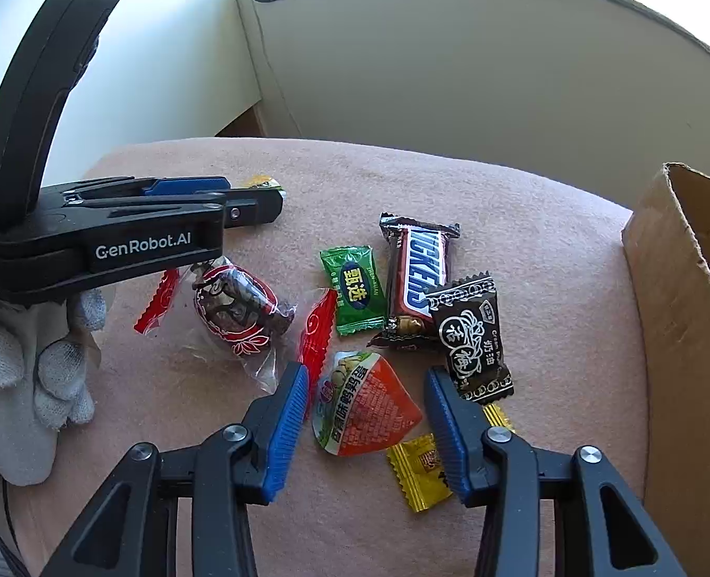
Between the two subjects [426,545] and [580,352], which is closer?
[426,545]

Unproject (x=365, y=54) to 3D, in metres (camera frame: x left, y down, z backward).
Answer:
(-0.016, -0.434, -0.482)

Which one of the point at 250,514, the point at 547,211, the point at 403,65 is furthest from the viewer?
the point at 403,65

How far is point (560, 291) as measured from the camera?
0.136 meters

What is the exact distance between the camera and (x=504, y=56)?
39.0 cm

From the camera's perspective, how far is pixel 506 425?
106mm

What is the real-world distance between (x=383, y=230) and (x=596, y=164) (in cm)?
58.4

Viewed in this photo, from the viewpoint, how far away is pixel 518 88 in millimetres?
427

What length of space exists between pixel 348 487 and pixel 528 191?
0.192 metres

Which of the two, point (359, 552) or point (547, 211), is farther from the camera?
point (547, 211)

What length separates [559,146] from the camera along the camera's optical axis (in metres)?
0.475

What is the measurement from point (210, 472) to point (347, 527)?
6.3 cm

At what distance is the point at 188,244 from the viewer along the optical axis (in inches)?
3.74

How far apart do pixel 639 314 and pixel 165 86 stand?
67.7 centimetres

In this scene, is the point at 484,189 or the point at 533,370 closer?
the point at 533,370

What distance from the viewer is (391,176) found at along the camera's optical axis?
19.9cm

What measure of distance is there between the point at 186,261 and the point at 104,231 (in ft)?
0.102

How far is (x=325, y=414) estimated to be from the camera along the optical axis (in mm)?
111

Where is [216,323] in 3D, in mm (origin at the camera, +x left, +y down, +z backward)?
(56, 14, -121)

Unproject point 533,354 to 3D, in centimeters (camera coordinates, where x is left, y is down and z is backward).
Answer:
(-7.6, 2.8, -12.1)

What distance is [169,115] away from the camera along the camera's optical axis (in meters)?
0.450

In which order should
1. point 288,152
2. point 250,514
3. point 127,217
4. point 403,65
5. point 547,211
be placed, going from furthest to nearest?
point 403,65 → point 288,152 → point 547,211 → point 250,514 → point 127,217

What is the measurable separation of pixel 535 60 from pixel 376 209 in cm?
47.6
